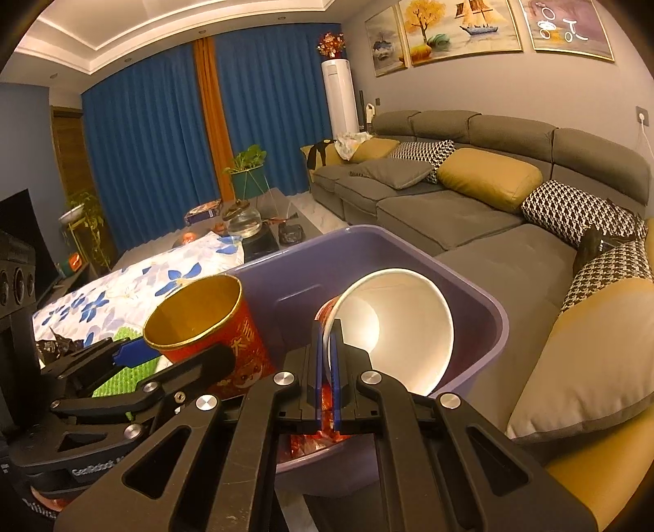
Not the pixel distance, the real one: how far is the surface at (x=303, y=193) from the surface at (x=375, y=137)? Round it.

about 1.2 m

Which one is farther, camera-wise: the surface at (x=303, y=193) or the surface at (x=375, y=137)?

the surface at (x=303, y=193)

Is it the surface at (x=514, y=162) or the surface at (x=390, y=93) that's farther from the camera?

the surface at (x=390, y=93)

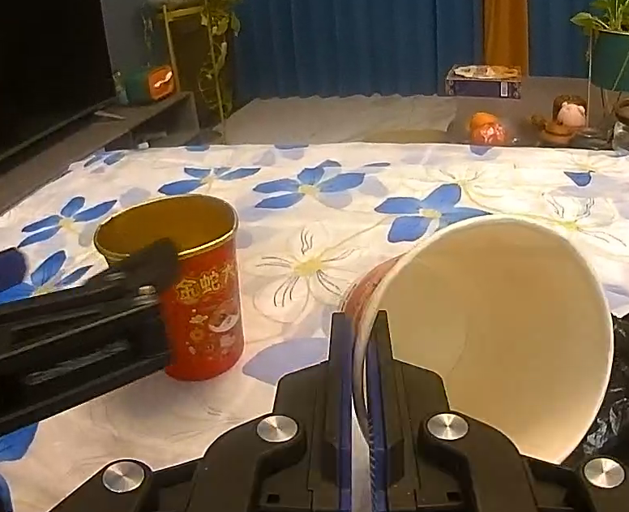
Not the pixel distance, the real one: how far is the surface at (x=617, y=109) from the surface at (x=370, y=116)? Round it.

about 2.1 m

Which one is farther, camera-wise: the surface at (x=417, y=234) or the surface at (x=617, y=109)?

the surface at (x=617, y=109)

Is it the surface at (x=588, y=389) or the surface at (x=41, y=281) that's farther from the camera?

the surface at (x=41, y=281)

